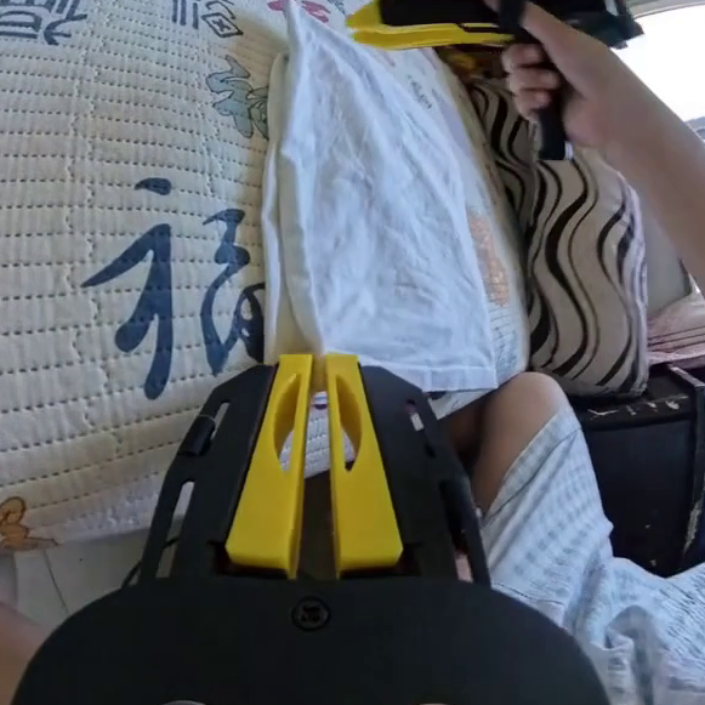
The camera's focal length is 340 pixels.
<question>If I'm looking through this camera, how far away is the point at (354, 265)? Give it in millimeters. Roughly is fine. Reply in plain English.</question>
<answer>206 millimeters or so.</answer>
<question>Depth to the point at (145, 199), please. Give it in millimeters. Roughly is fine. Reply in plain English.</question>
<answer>Its depth is about 126 millimeters.</answer>
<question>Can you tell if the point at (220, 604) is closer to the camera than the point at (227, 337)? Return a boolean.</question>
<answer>true</answer>
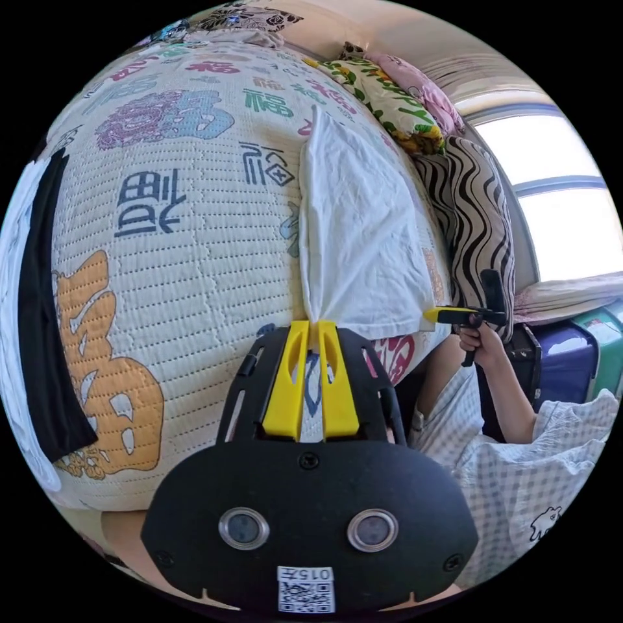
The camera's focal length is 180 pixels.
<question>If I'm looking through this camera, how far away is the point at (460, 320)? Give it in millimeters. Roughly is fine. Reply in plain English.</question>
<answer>278 millimeters or so.</answer>
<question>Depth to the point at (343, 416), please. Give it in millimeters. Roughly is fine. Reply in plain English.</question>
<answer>Its depth is about 64 millimeters.</answer>
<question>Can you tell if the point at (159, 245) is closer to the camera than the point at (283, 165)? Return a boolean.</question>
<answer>true</answer>
